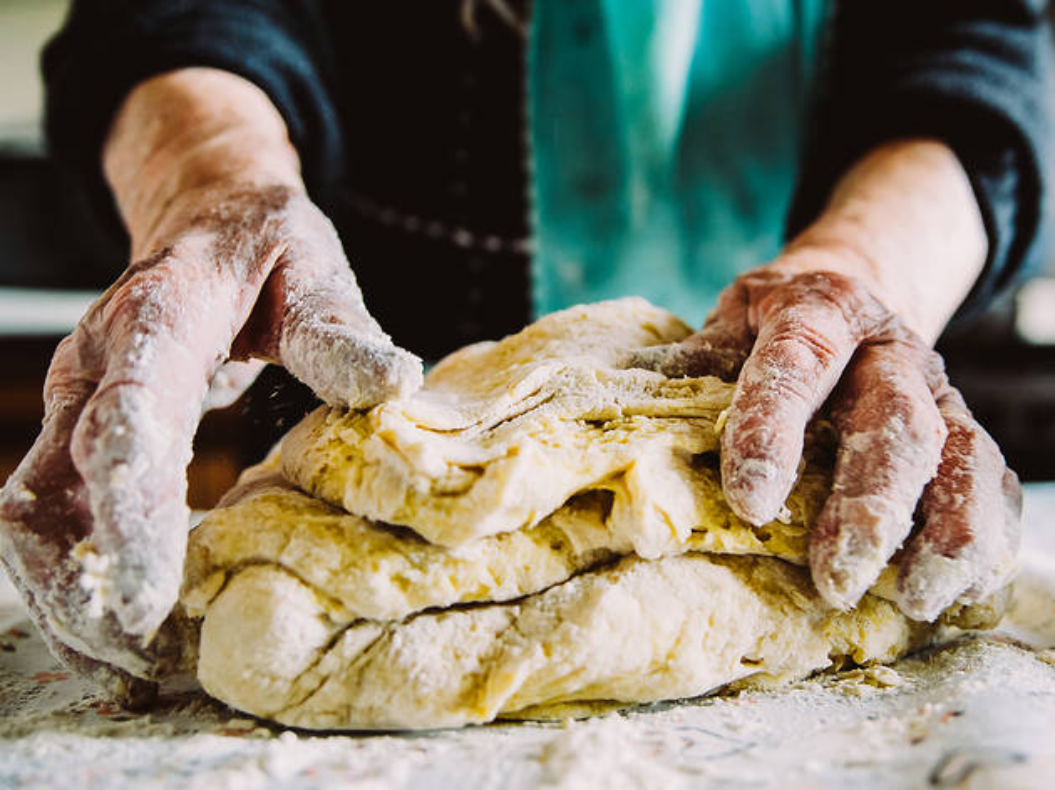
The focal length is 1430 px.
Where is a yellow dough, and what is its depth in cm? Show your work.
Pixel: (511, 548)
Endpoints: (190, 574), (987, 615)
Size in the image = √((987 - 190)² + (615 - 574)²) = 798 px
Physical size ≈ 28.0 cm
Distance = focal length · physical size / size in the image = 1430 · 28.0 / 798 = 50.2 cm
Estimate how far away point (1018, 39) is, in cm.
75.4
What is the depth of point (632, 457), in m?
0.504
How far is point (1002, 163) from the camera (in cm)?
74.2
